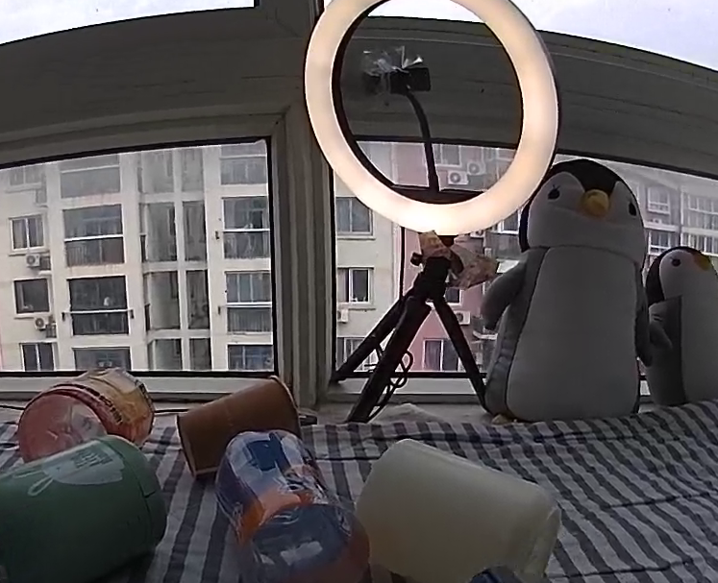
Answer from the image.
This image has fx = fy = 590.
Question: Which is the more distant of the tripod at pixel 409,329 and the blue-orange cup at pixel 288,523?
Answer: The tripod.

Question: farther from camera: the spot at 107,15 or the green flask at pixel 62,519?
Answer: The spot at 107,15.

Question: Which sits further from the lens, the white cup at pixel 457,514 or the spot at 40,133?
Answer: The spot at 40,133.

